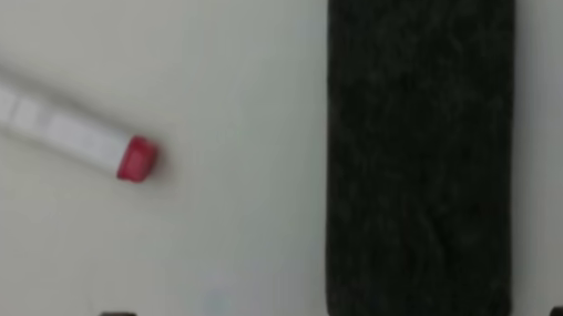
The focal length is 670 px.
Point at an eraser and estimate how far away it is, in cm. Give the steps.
Location: (421, 131)
Endpoints: (327, 132), (511, 134)
Apparent size = sqrt((511 - 327)^2 + (134 - 132)^2) = 184 px
Actual size: about 5.0 cm
Depth = focal length * actual size / apparent size = 670 * 5.0 / 184 = 18.2 cm
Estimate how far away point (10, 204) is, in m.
0.194
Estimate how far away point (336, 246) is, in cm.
18.6
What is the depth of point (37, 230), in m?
0.195
